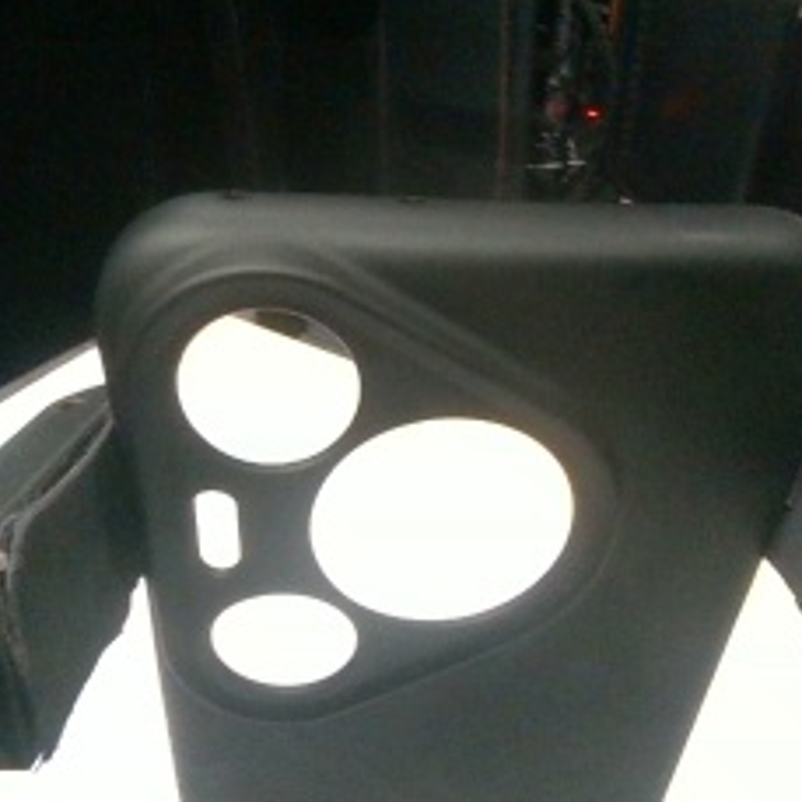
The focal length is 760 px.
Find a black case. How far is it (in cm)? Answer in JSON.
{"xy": [632, 330], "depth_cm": 7.5}
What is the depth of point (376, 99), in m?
1.388
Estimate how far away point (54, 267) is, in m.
1.266
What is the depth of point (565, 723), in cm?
9.5
